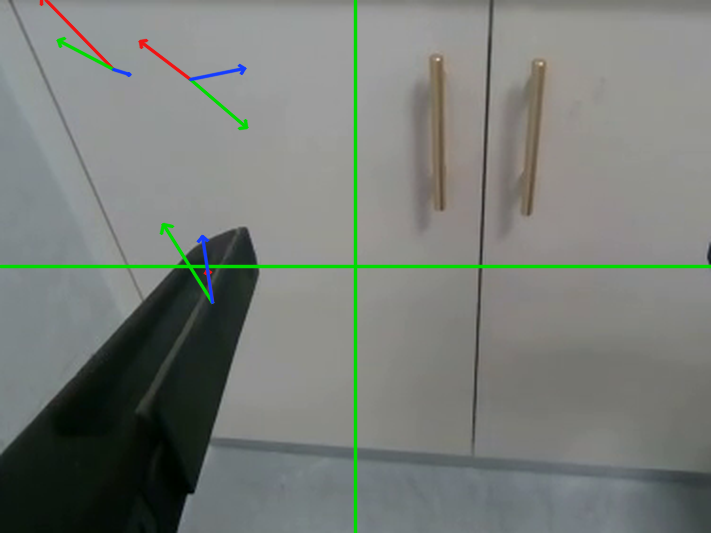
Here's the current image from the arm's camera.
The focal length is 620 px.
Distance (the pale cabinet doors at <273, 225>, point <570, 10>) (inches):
14
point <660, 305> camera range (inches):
24
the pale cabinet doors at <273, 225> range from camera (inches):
25
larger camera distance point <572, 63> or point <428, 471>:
point <428, 471>
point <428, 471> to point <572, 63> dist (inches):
27
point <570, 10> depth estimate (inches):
17
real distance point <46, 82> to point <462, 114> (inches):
14
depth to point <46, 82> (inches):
23
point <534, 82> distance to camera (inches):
18
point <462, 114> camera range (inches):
20
